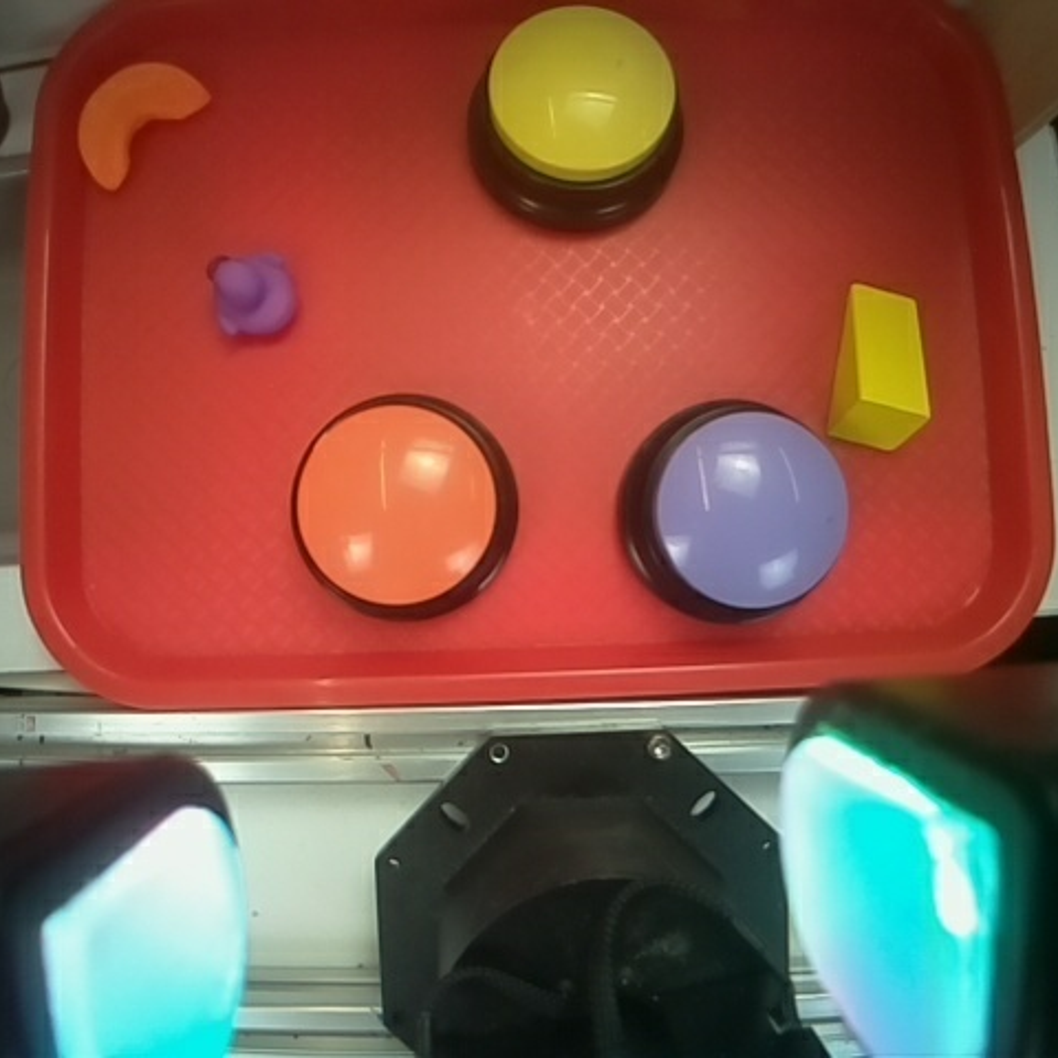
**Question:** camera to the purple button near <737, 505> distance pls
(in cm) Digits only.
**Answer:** 25.7

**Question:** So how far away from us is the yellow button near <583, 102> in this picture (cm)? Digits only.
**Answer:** 26.4

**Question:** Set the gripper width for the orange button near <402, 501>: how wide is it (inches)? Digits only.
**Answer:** 3.1

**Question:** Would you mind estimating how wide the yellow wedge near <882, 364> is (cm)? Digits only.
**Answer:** 3.3

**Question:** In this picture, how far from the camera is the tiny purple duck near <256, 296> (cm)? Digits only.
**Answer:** 27.0

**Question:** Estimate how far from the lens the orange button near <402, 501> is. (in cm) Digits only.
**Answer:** 25.1

